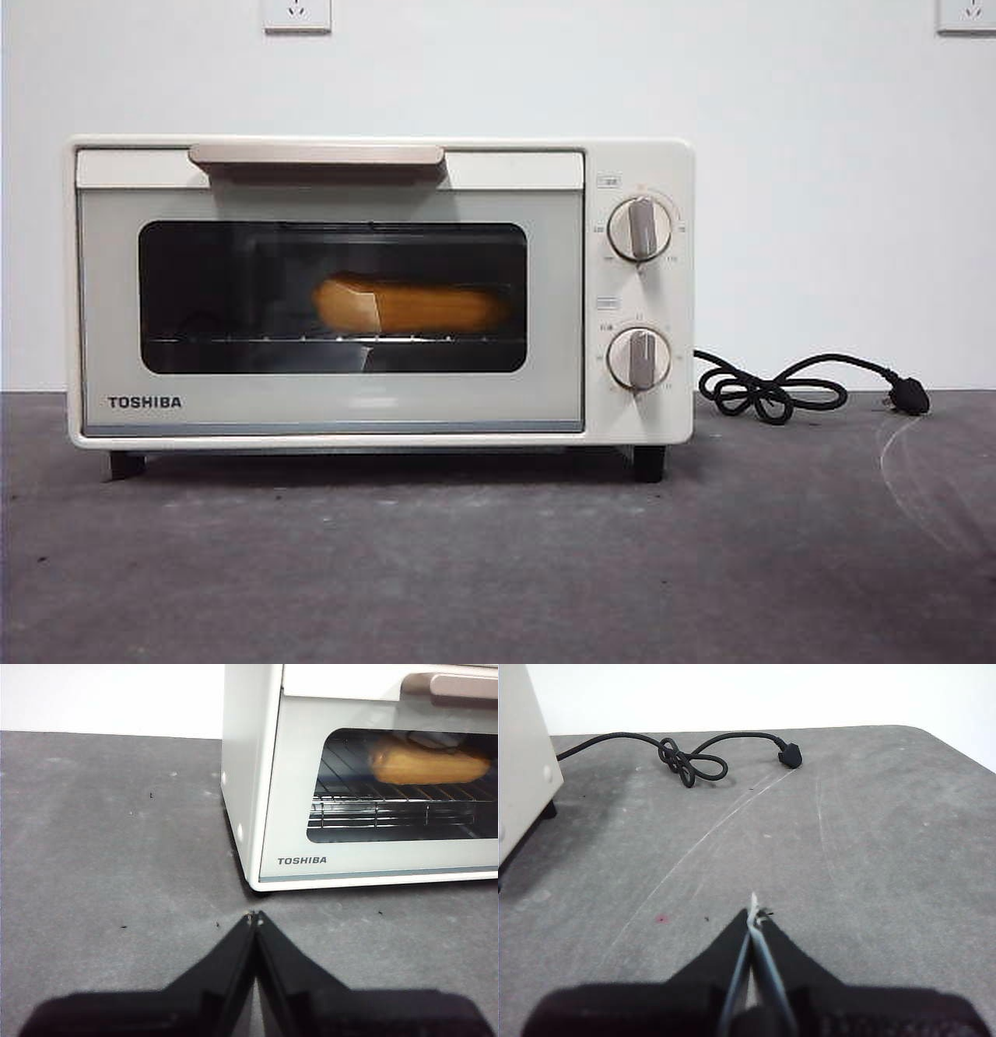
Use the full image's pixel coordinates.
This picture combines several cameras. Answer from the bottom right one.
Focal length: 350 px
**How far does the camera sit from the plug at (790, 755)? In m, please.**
Estimated at 0.54 m.

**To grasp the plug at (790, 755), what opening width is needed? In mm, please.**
I'd estimate 33 mm.

